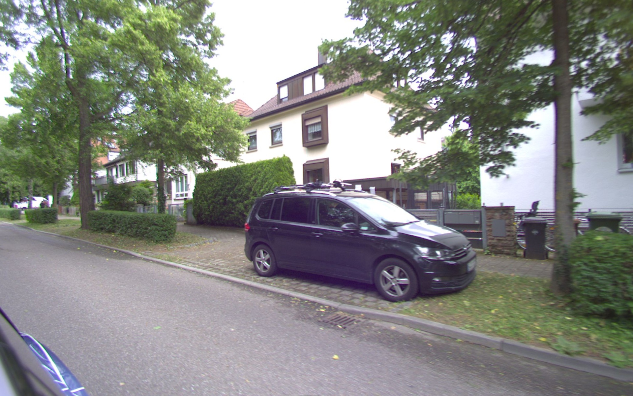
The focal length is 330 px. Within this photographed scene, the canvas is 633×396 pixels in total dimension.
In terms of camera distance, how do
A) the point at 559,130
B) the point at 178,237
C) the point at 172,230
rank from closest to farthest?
the point at 559,130, the point at 172,230, the point at 178,237

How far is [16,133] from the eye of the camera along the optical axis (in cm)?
2175

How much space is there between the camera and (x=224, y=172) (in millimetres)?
15777

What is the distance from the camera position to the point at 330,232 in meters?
5.40

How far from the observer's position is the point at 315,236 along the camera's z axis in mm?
5603

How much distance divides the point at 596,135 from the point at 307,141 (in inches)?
496

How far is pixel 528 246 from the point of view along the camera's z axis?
292 inches

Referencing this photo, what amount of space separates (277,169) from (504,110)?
9.64 meters

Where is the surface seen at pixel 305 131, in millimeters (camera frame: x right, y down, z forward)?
(-361, -3612, 18572)

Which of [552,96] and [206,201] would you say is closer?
[552,96]

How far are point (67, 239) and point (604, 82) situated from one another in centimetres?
1750

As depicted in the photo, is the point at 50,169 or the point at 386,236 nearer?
the point at 386,236

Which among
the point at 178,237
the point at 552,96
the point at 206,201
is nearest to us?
the point at 552,96

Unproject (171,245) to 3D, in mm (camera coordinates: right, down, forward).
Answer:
(-4527, 1512, 10652)

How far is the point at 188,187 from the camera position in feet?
86.1

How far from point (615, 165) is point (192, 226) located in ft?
55.3

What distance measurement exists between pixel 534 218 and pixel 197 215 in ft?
47.8

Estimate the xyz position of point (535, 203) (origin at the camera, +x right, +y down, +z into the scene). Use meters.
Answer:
(5.93, 0.16, 8.69)

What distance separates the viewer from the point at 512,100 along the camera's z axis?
175 inches

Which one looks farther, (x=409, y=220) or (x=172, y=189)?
(x=172, y=189)

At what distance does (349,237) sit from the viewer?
16.8ft

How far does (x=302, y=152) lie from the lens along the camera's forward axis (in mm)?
19058

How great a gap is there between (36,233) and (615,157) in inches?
973
